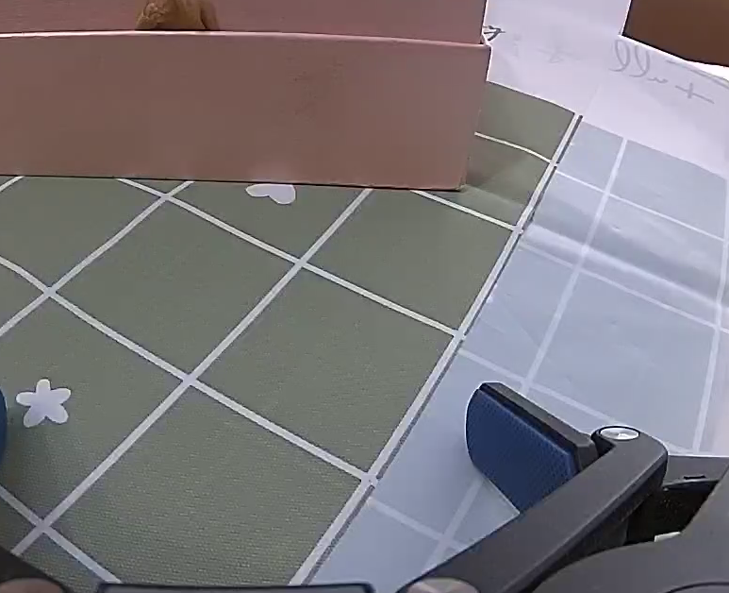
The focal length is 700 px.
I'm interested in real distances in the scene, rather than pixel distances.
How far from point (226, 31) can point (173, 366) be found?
9.2cm

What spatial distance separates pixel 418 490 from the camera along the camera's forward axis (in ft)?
0.489

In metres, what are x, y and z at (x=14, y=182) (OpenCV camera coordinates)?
(-0.112, -0.036, 0.205)

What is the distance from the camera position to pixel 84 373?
158 millimetres

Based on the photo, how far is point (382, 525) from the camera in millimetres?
142

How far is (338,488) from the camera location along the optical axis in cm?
14.7

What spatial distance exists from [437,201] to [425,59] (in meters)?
0.048

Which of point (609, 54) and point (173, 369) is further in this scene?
point (609, 54)

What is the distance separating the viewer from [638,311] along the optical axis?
19.9 cm

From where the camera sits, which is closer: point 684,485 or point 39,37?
point 684,485

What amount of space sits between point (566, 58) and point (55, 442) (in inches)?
11.23

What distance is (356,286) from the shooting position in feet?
0.631

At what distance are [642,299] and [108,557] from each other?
0.161 meters

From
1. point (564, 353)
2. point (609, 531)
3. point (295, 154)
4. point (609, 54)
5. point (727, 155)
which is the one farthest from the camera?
point (609, 54)

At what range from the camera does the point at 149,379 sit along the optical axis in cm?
16.0

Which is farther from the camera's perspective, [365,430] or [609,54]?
[609,54]

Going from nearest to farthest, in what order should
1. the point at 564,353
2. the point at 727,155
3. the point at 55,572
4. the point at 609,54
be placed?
1. the point at 55,572
2. the point at 564,353
3. the point at 727,155
4. the point at 609,54

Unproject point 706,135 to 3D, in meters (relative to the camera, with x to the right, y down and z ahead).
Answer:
(0.156, -0.066, 0.284)

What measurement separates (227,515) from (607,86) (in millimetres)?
259

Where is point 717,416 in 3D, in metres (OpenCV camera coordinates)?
(0.096, 0.034, 0.172)

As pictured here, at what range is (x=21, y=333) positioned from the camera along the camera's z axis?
16.3 centimetres

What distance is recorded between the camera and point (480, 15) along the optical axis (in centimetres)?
18.7

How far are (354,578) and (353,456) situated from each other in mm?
29
